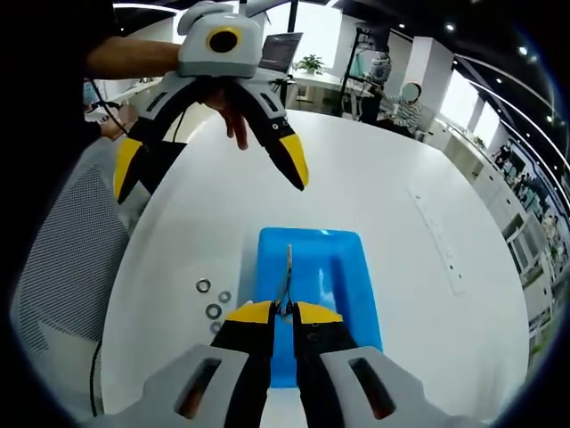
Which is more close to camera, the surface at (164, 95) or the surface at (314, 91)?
Of the surface at (164, 95) and the surface at (314, 91), the lower depth value goes to the surface at (164, 95).
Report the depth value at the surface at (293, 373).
The surface at (293, 373) appears at a camera distance of 0.152 m.
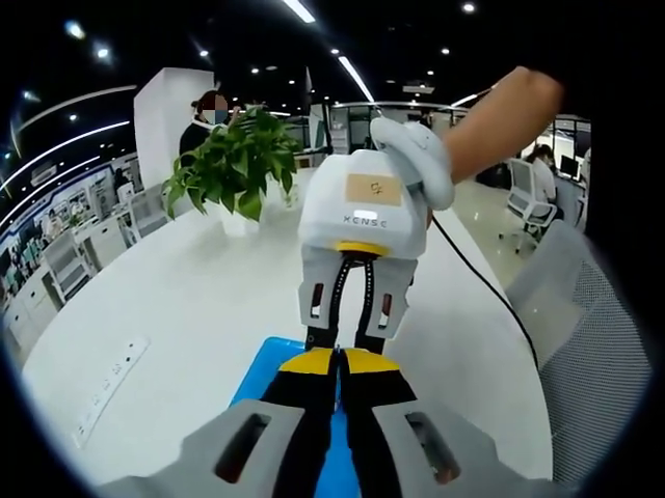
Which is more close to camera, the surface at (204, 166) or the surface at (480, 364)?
Of the surface at (204, 166) and the surface at (480, 364), the lower depth value goes to the surface at (480, 364).
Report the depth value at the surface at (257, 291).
The surface at (257, 291) appears at a camera distance of 0.368 m.
